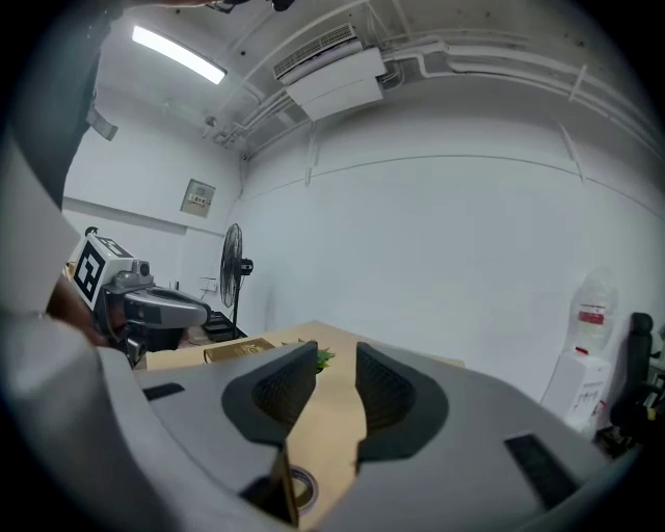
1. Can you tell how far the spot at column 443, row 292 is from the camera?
0.828 meters
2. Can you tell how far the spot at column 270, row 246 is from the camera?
1.757 meters
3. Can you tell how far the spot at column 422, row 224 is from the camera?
0.944 meters
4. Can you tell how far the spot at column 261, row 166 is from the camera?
2.257 meters
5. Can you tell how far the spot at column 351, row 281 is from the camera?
1.164 meters
